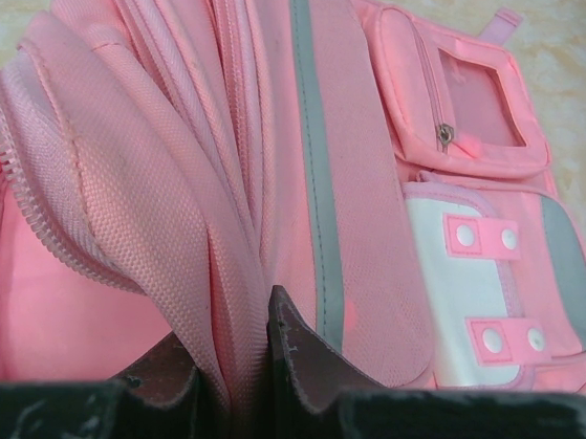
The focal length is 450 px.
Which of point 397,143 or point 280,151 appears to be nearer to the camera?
point 280,151

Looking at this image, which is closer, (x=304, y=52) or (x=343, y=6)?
(x=304, y=52)

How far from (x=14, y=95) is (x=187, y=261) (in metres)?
0.05

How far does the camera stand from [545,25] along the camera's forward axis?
51.5 cm

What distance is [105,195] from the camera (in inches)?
3.39

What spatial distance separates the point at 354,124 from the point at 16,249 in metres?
0.24

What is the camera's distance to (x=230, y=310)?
0.309 ft

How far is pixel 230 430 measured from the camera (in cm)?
9.4

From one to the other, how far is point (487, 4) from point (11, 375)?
0.57 m

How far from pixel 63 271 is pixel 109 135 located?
9.52 inches

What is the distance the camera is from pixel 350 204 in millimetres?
219

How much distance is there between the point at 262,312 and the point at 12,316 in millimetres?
259

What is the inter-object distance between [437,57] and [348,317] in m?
0.21

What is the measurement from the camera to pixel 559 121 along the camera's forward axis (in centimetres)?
46.6

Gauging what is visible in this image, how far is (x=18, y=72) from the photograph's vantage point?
3.72 inches

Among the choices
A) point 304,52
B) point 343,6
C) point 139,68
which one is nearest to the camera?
point 139,68

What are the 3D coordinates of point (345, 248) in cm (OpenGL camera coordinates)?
(2.4, -1.4, -21.0)

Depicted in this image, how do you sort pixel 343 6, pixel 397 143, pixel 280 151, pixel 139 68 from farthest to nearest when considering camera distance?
1. pixel 397 143
2. pixel 343 6
3. pixel 280 151
4. pixel 139 68

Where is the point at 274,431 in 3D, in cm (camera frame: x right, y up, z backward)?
(-0.4, -4.7, -9.9)

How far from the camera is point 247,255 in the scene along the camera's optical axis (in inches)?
4.10

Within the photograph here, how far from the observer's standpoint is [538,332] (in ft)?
0.92

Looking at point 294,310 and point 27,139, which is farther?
point 294,310

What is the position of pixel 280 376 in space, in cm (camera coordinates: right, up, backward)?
(-0.3, -3.0, -8.6)
